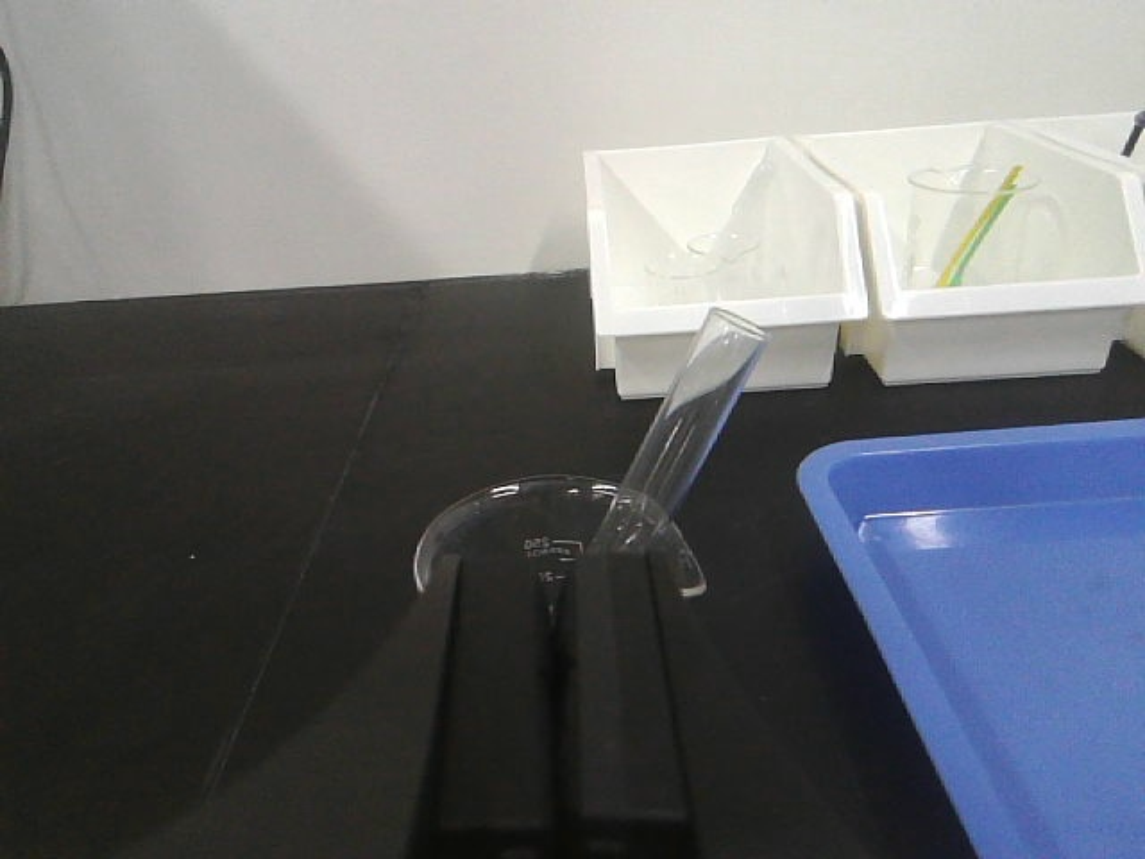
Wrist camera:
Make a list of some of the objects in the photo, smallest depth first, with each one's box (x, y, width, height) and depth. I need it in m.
clear glass tube: [589, 308, 180, 243], 0.231 m
blue plastic tray: [800, 421, 345, 438], 0.368 m
white plastic bin: [796, 123, 349, 262], 0.500 m
white plastic bin: [585, 138, 281, 261], 0.542 m
clear glass beaker: [903, 163, 161, 127], 0.547 m
yellow green stick: [937, 165, 86, 121], 0.552 m
white plastic bin: [1020, 111, 125, 245], 0.648 m

